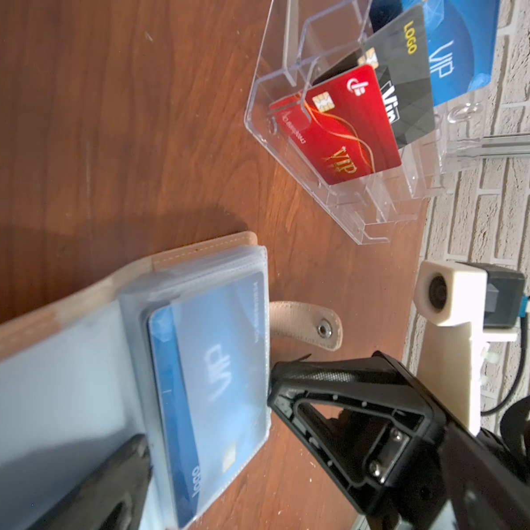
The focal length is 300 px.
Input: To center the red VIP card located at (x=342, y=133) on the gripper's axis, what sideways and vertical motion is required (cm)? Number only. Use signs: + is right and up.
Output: (2.6, 7.7)
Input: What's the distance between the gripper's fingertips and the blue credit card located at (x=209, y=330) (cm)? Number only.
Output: 4.8
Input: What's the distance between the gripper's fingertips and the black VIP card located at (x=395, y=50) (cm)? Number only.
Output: 16.5
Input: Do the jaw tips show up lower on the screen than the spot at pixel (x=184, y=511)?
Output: no
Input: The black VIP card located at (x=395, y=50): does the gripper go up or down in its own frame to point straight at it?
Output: up
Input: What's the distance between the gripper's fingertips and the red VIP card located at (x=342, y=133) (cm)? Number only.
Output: 15.2
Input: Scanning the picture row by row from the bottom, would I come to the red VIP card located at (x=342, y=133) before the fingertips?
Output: no
